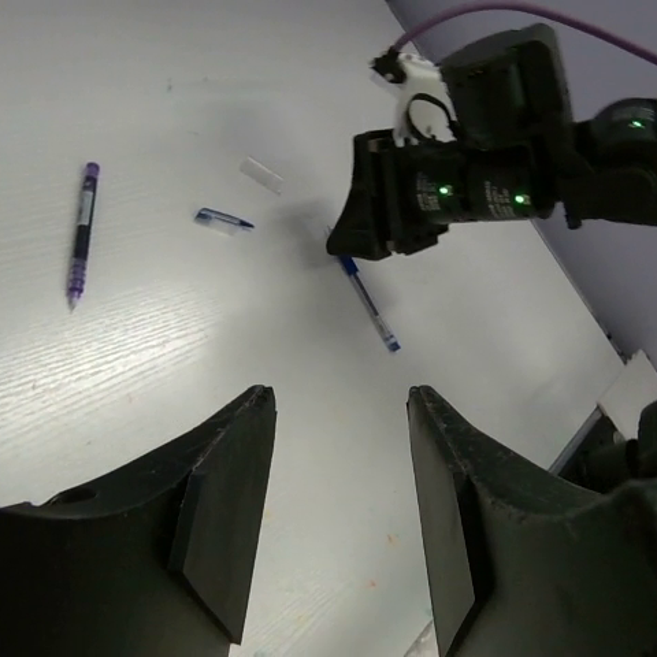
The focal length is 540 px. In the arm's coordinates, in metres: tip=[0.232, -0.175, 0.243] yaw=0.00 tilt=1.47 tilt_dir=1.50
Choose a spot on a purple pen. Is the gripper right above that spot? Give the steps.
Purple pen: at (91, 174)
Where the gripper would land: (135, 540)
Offset right in the picture ≈ -0.089 m
Offset up in the picture ≈ 0.245 m
Picture right, in the arm's axes = (cos(yaw), sin(yaw)) = (cos(0.00), sin(0.00)) = (1.000, 0.000)
Picture up, in the arm's axes = (-sin(yaw), cos(yaw)) = (0.000, 1.000)
Move = offset right × picture right + offset up × picture up = -0.089 × (1.000, 0.000) + 0.245 × (0.000, 1.000) = (-0.089, 0.245) m
New position = tip + move = (0.232, -0.175) + (-0.089, 0.245) = (0.143, 0.070) m
Distance to move = √((-0.089)² + 0.245²) = 0.261 m
Lined up (within 0.02 m)? 0.261 ≥ 0.02, so no
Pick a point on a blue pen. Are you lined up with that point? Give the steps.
Blue pen: at (349, 266)
Where the gripper would land: (135, 540)
Offset right in the picture ≈ 0.141 m
Offset up in the picture ≈ 0.264 m
Picture right, in the arm's axes = (cos(yaw), sin(yaw)) = (cos(0.00), sin(0.00)) = (1.000, 0.000)
Picture up, in the arm's axes = (-sin(yaw), cos(yaw)) = (0.000, 1.000)
Move = offset right × picture right + offset up × picture up = 0.141 × (1.000, 0.000) + 0.264 × (0.000, 1.000) = (0.141, 0.264) m
New position = tip + move = (0.232, -0.175) + (0.141, 0.264) = (0.373, 0.089) m
Distance to move = √(0.141² + 0.264²) = 0.299 m
Lined up (within 0.02 m)? 0.299 ≥ 0.02, so no
